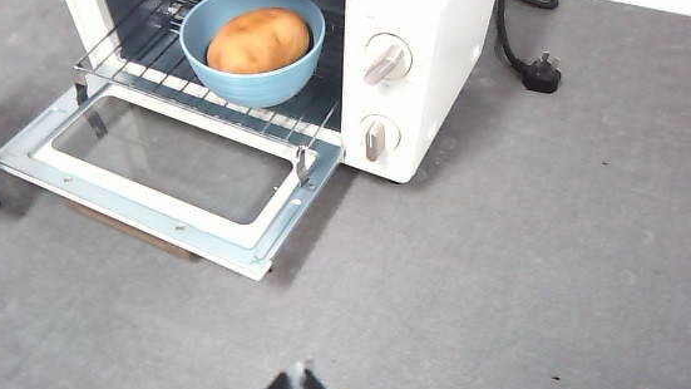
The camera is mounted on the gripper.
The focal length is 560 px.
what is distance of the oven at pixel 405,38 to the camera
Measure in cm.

39.8 cm

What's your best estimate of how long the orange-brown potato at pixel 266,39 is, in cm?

8.3 cm

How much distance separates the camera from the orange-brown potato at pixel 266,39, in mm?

459 mm

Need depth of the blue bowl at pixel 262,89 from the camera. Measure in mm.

455 mm

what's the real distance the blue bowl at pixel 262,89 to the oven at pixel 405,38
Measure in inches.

4.7 in

